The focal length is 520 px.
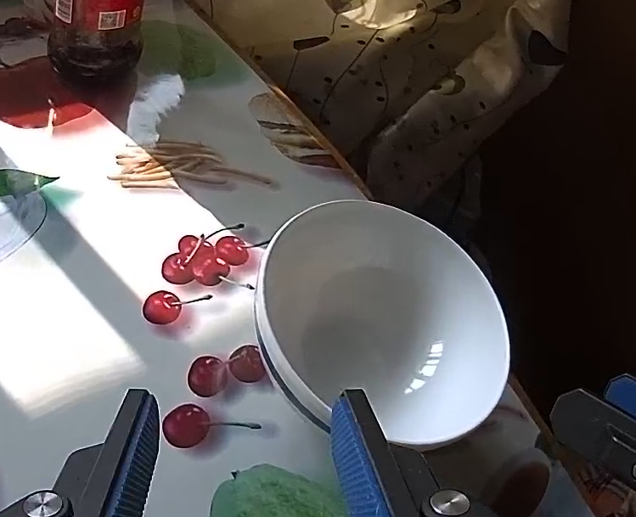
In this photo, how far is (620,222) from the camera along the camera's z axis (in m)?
0.80

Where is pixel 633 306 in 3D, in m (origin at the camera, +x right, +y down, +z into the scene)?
(0.584, 0.082, 0.828)

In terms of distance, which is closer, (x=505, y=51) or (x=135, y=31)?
(x=135, y=31)

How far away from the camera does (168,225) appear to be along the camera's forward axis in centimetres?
26.4

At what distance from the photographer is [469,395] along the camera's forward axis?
205mm

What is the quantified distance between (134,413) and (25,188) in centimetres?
19.7

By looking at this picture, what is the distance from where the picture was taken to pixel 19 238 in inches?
8.89

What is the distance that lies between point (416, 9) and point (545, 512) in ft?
1.46

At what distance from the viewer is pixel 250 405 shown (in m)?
0.22

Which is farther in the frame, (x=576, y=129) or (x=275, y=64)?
(x=576, y=129)

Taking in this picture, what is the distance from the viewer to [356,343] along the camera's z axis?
0.24 metres

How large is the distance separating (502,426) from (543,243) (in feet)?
2.42

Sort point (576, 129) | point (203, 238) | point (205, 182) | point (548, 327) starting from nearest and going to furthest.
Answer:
point (203, 238)
point (205, 182)
point (576, 129)
point (548, 327)

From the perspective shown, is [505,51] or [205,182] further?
[505,51]

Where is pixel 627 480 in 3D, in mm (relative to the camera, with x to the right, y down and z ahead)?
(97, 64, 127)

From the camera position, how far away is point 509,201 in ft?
3.01

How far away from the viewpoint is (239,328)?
0.24m

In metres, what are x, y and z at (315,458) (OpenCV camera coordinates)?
(0.001, 0.088, 0.218)

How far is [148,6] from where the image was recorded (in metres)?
0.40

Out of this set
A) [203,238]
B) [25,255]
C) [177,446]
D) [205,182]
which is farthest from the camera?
[205,182]

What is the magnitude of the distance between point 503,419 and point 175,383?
17.6 cm

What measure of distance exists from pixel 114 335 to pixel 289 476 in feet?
0.33

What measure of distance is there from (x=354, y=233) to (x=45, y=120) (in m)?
0.20
